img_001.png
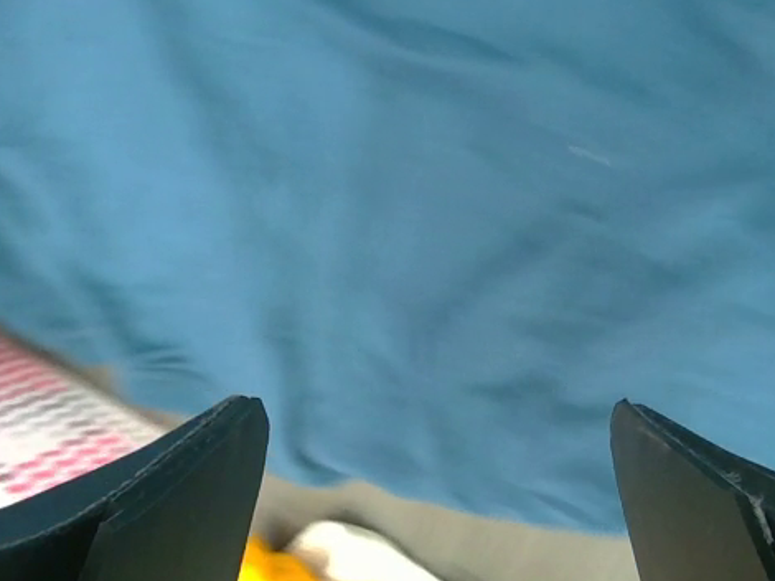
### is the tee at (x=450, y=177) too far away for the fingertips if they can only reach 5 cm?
yes

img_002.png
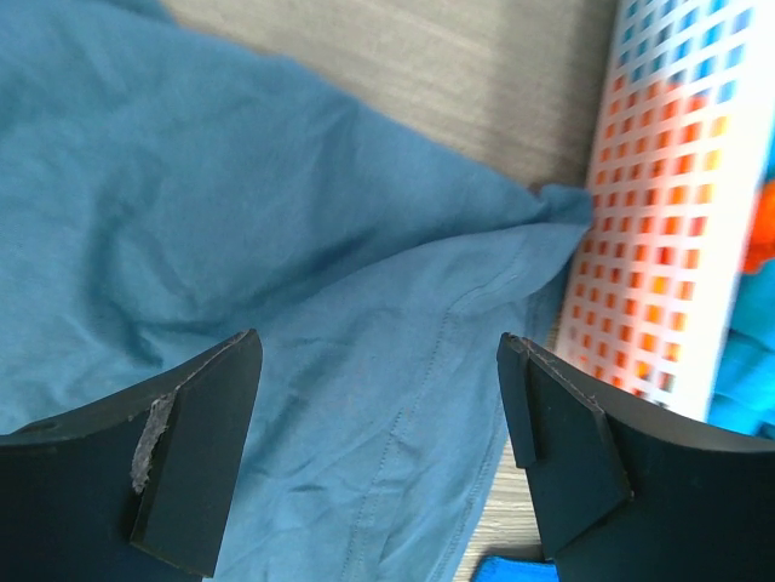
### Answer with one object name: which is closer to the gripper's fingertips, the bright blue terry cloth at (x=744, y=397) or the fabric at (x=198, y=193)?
fabric

